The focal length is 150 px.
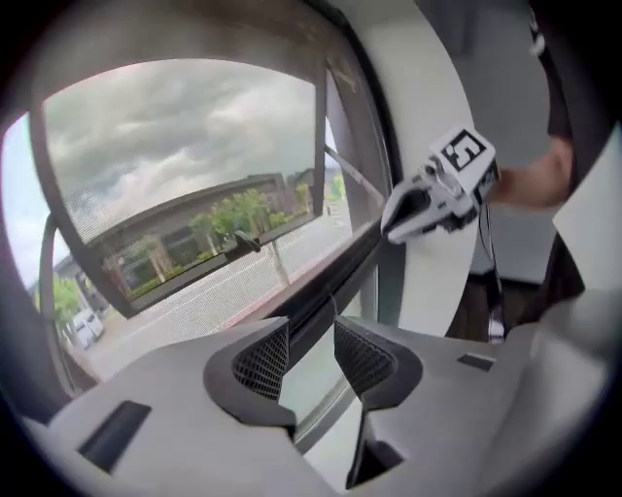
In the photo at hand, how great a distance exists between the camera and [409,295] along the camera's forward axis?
1.875 feet

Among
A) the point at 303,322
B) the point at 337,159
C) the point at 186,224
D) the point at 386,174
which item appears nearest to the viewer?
the point at 303,322

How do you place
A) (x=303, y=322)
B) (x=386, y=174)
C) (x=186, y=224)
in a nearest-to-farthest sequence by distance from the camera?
(x=303, y=322)
(x=186, y=224)
(x=386, y=174)

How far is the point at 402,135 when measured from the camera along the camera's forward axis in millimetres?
364

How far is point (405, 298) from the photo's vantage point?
1.938 feet

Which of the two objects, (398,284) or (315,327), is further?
(398,284)

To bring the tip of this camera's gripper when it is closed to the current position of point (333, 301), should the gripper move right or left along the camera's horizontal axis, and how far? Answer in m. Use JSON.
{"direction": "right", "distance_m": 0.034}

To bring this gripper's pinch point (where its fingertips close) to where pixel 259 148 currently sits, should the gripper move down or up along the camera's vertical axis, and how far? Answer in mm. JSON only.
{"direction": "up", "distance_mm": 361}

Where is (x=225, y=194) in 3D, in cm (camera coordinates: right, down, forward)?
(-23.9, -15.1, 36.9)

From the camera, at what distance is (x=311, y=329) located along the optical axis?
212 mm

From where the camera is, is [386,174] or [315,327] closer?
[315,327]

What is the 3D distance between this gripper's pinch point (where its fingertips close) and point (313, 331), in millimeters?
136

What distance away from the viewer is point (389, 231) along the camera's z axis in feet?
0.672

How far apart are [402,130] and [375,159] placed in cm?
14.1

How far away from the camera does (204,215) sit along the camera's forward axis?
0.343m

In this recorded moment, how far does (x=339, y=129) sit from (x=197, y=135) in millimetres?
479

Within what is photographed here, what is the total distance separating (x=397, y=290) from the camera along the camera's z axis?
23.89 inches

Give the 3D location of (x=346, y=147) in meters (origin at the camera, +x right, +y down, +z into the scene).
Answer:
(0.137, -0.384, 0.486)

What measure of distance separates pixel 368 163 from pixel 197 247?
602 millimetres

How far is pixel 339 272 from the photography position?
0.270m

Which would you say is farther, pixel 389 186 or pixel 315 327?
pixel 389 186

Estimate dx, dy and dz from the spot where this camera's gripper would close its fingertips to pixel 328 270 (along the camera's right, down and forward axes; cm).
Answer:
(2.4, -1.4, 13.9)

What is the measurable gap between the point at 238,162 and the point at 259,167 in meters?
0.071

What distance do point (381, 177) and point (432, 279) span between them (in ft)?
1.436

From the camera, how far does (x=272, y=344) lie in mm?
82

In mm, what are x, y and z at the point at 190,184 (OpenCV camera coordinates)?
(-301, -158, 290)

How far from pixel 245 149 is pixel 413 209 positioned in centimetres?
44.7
